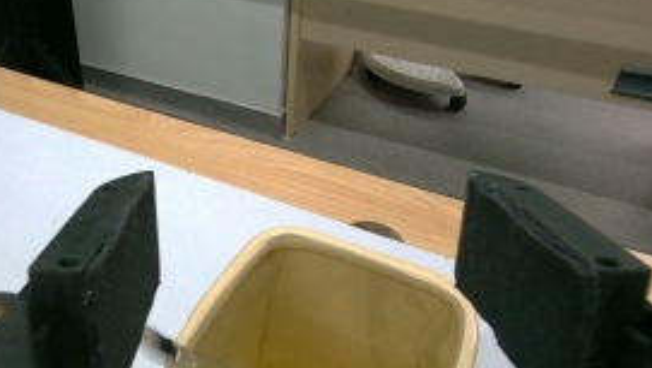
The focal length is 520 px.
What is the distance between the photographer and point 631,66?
120.8 cm

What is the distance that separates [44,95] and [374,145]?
1.219m

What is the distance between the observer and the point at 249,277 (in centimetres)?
18.4

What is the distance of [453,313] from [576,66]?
4.057 ft

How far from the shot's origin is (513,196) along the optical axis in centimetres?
9.5

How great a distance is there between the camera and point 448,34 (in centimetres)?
132.2

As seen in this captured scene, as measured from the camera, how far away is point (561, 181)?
1.588m

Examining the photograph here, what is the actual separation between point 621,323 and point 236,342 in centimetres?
15.0

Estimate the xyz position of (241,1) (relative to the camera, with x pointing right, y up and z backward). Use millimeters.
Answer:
(-240, 517, -1449)

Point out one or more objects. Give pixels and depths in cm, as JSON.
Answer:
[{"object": "cup", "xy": [326, 357], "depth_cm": 22.4}]

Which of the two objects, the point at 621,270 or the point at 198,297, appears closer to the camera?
the point at 621,270

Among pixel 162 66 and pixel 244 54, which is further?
pixel 162 66

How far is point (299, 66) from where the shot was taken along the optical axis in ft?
5.051

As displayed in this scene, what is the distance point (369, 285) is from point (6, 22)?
1.571 meters

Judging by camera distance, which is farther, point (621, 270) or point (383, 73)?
point (383, 73)

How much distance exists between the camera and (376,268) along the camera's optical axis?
188 mm

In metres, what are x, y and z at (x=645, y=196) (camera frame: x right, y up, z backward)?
(0.883, -0.032, -1.568)

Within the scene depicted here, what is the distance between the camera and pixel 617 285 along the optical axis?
7.2 cm
